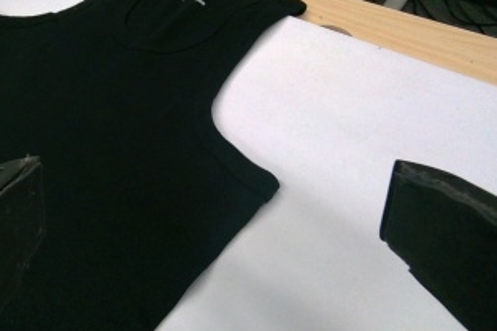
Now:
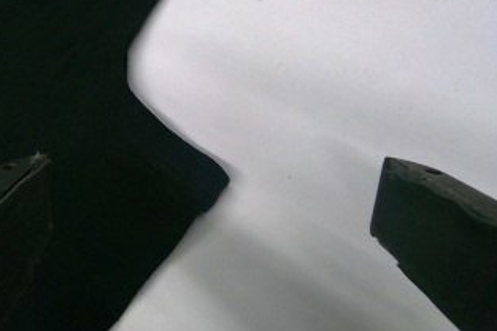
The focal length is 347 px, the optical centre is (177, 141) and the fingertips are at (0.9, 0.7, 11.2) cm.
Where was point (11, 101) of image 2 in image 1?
[134, 129]
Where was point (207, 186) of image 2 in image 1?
[267, 187]
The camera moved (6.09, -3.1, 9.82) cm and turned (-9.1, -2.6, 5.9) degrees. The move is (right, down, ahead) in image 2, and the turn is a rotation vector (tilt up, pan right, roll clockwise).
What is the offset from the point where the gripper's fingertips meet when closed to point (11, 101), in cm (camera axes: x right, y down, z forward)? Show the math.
Same point in image 1: (134, 129)
Lens distortion: small
Corrected for the turn = (134, 129) rotated by (9.1, 2.6, -5.9) degrees = (145, 77)
Disparity in x = 145 - 11 = 134 px
Pixels from centre = 145 - 177 = -32 px
Depth = (focal length * move right - pixels from centre * move ahead) / disparity = (347 * 6.09 - (-32) * 9.82) / 134 = (2113.23 - (-314.24)) / 134 = 2427.47 / 134 = 18.1 cm
Right of the camera = (x - centre x) * depth / focal length = (11 - 177) * 18.1 / 347 = -8.7 cm
Down from the camera = (y - centre y) * depth / focal length = (101 - 141) * 18.1 / 347 = -2.1 cm
Offset = (right, down, depth) - fingertips = (-8.7, -2.1, 18.1) - (0.9, 0.7, 11.2) = (-9.6, -2.8, 6.9) cm
Is that point where the fingertips would close? no
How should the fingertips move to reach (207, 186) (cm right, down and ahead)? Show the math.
Same point in image 1: (267, 187)
Lens distortion: small
Corrected for the turn = (267, 187) rotated by (9.1, 2.6, -5.9) degrees = (285, 122)
Disparity in x = 285 - 207 = 78 px
Pixels from centre = 285 - 177 = 108 px
Depth = (focal length * move right - pixels from centre * move ahead) / disparity = (347 * 6.09 - 108 * 9.82) / 78 = (2113.23 - 1060.56) / 78 = 1052.67 / 78 = 13.5 cm
Right of the camera = (x - centre x) * depth / focal length = (207 - 177) * 13.5 / 347 = 1.2 cm
Down from the camera = (y - centre y) * depth / focal length = (186 - 141) * 13.5 / 347 = 1.8 cm
Offset = (right, down, depth) - fingertips = (1.2, 1.8, 13.5) - (0.9, 0.7, 11.2) = (0.3, 1.1, 2.3) cm
Is that point where the fingertips would close? no
